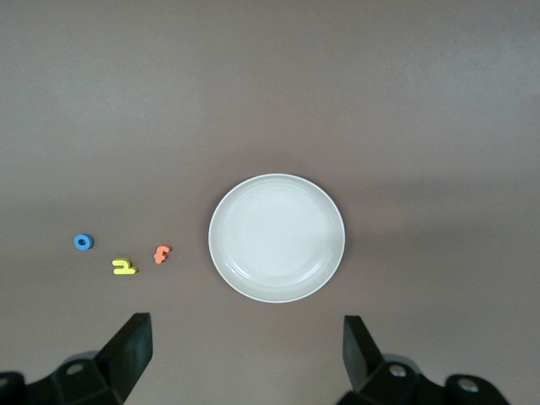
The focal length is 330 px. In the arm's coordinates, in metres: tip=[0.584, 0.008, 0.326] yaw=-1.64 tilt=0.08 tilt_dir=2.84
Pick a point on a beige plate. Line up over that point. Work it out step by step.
Beige plate: at (277, 237)
Going straight down, the gripper lands at: (266, 201)
Gap right in the picture ≈ 0.016 m
Gap up in the picture ≈ -0.056 m
Picture right, in the arm's axes = (cos(yaw), sin(yaw)) = (cos(-1.64), sin(-1.64)) = (-0.069, -0.998)
Picture up, in the arm's axes = (-sin(yaw), cos(yaw)) = (0.998, -0.069)
Move = gap right × picture right + gap up × picture up = 0.016 × (-0.069, -0.998) + (-0.056) × (0.998, -0.069) = (-0.057, -0.012) m
Target = tip + move = (0.584, 0.008) + (-0.057, -0.012) = (0.527, -0.004) m
Distance to move = √((-0.057)² + (-0.012)²) = 0.058 m
Lined up before moving (within 0.02 m)? 0.058 ≥ 0.02, so no
